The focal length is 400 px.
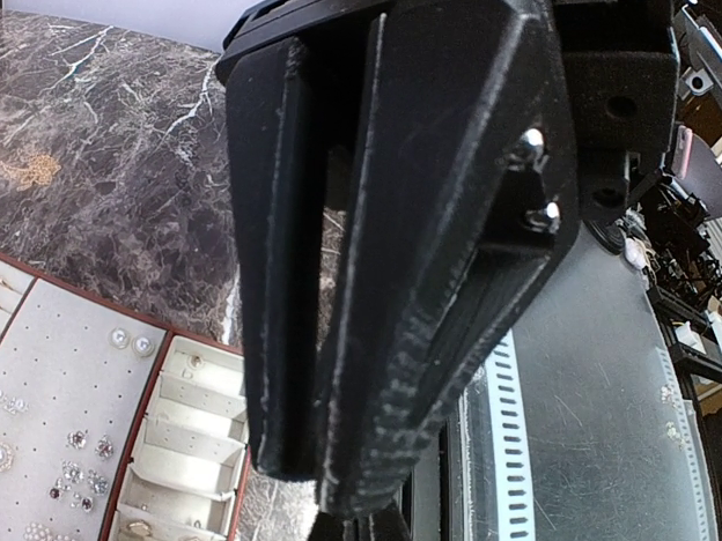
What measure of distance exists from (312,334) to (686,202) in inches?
155.25

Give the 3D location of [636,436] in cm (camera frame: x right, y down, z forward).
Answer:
(30.7, 18.2, 34.1)

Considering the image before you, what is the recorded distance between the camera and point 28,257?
0.199 meters

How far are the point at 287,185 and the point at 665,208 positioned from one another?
370.3 centimetres

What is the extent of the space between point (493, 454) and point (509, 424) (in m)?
0.033

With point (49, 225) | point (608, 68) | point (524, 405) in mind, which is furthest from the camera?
point (524, 405)

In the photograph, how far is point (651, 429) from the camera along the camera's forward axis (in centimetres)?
36.0

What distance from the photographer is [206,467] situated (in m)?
0.182

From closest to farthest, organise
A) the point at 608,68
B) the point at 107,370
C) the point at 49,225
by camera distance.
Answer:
the point at 608,68, the point at 107,370, the point at 49,225

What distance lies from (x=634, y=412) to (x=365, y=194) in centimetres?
47.7

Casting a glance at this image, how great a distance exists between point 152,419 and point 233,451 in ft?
0.148

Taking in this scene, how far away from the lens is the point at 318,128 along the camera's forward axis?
61 millimetres

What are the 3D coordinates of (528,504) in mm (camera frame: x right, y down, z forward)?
(127, 175, 244)

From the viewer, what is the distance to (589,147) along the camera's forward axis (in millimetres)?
73

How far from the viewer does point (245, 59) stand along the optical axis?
6.9cm

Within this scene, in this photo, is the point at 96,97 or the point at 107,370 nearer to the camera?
the point at 107,370

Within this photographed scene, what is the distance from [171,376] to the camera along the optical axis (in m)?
0.186

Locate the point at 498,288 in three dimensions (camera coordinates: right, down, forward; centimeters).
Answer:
(2.6, 0.3, 7.2)

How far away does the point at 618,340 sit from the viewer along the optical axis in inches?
16.92

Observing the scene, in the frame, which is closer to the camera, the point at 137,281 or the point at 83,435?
the point at 83,435

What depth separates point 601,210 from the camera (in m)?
0.082

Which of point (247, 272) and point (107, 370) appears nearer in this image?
point (247, 272)

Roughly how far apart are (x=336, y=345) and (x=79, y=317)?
0.645 ft
